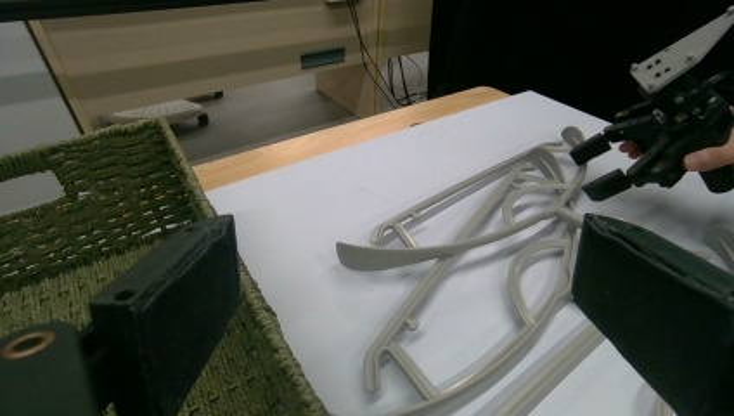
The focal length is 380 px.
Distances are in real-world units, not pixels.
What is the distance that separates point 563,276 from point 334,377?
21.9cm

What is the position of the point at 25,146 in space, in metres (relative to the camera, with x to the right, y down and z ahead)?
(-1.022, -0.184, 1.112)

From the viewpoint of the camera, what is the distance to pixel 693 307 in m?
0.062

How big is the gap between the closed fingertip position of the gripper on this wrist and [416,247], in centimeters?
25.8

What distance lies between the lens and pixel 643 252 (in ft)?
0.238

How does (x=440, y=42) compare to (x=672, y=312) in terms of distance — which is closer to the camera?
(x=672, y=312)

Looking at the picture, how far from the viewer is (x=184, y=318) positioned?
0.069 m

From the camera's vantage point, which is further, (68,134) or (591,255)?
(68,134)

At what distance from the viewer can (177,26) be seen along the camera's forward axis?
3.987 ft

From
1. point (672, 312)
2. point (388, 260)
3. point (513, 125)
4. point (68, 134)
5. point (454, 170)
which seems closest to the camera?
point (672, 312)

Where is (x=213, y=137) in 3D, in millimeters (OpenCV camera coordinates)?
(-712, -326, 1735)

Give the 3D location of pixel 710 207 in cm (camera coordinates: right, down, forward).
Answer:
(39.4, -0.1, 42.9)

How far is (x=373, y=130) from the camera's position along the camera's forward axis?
0.586m

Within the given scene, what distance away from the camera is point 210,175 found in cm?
48.2

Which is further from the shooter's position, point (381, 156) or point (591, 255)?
point (381, 156)

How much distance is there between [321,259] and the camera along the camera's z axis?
35.2 cm

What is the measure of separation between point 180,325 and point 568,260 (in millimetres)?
357

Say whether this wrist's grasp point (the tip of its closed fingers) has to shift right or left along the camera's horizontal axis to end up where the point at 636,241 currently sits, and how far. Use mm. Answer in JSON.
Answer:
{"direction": "right", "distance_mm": 45}

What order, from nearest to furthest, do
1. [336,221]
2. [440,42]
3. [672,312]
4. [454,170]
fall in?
[672,312] < [336,221] < [454,170] < [440,42]

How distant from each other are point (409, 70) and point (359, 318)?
1.893 m

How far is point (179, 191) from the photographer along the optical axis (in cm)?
34.7

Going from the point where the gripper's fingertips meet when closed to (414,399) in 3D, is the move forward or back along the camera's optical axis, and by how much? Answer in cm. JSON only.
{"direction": "forward", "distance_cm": 14.0}

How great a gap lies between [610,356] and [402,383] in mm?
160

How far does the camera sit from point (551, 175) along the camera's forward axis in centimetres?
46.3

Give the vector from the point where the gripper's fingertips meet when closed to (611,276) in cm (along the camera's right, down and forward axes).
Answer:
(4.3, 0.7, -3.4)

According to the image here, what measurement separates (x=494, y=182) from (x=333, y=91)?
177.6cm

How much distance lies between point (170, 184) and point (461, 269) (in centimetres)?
27.7
